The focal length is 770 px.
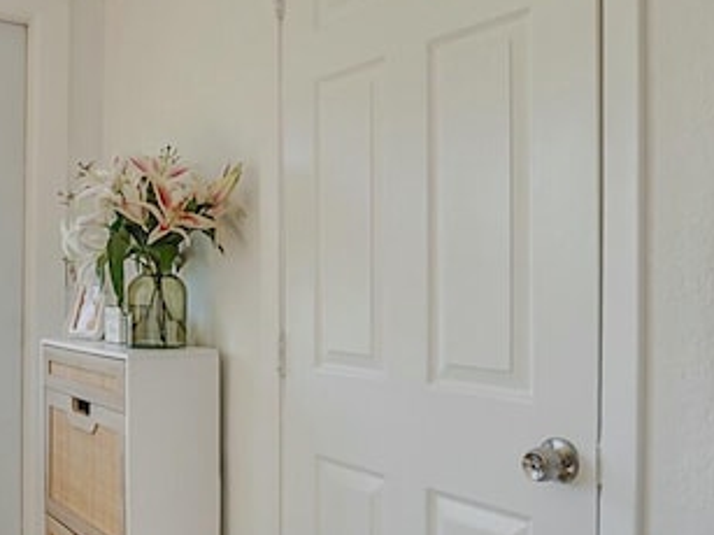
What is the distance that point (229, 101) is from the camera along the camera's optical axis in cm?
201

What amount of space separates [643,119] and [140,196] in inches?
46.9

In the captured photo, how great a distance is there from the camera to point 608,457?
118 centimetres

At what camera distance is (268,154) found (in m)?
1.85

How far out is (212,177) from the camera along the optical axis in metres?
2.06

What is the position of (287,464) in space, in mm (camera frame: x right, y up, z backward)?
(-167, -459, -1782)

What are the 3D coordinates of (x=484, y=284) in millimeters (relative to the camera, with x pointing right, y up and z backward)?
(217, -31, -1371)

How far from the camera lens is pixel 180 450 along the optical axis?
6.15 feet

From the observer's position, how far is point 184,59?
2218 mm

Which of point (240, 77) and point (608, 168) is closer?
point (608, 168)

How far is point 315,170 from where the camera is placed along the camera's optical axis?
1.72 m

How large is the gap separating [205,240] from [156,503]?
0.71 meters

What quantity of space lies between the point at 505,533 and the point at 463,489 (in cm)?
10

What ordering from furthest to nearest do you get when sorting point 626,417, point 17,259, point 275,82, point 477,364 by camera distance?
point 17,259 > point 275,82 > point 477,364 > point 626,417

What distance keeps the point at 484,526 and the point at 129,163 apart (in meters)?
1.21

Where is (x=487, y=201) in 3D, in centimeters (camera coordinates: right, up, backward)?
(22, 11, -137)

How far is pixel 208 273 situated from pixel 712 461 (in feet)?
4.48

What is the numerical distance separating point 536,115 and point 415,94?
0.93ft

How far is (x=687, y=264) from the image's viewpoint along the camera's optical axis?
1112 millimetres

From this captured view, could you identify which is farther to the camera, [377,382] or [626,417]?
[377,382]

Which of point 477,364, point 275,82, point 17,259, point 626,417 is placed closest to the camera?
point 626,417

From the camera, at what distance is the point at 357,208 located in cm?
162

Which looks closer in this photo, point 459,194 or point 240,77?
point 459,194
